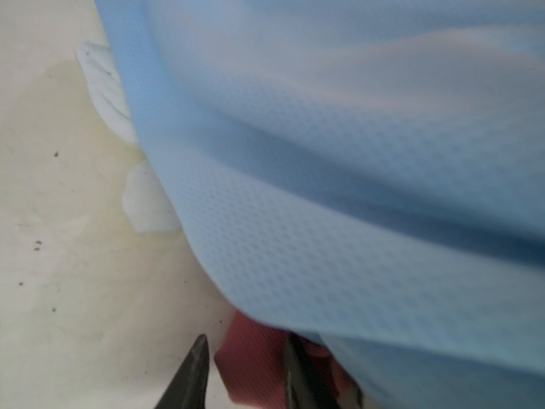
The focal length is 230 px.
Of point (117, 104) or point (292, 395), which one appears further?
point (117, 104)

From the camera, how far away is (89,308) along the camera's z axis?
0.276ft

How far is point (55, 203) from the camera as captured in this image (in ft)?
0.274

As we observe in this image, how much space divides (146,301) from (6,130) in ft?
0.278

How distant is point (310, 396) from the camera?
0.203ft

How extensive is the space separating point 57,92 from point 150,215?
6.1 centimetres

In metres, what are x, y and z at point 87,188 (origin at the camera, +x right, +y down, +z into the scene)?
(-0.079, -0.006, 0.089)

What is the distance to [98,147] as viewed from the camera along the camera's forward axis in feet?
0.304

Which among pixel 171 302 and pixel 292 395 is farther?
pixel 171 302

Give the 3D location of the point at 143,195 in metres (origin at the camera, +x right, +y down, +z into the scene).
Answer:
(-0.059, -0.004, 0.098)

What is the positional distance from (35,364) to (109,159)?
8.0 centimetres

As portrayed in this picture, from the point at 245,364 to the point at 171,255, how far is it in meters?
0.054

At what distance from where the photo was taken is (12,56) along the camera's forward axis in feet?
0.274

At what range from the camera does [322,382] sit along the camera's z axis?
67 mm

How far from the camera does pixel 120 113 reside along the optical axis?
0.098 metres

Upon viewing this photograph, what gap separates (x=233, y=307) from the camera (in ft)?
0.361

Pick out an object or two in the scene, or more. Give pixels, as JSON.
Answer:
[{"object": "light blue cloth", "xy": [350, 177]}]
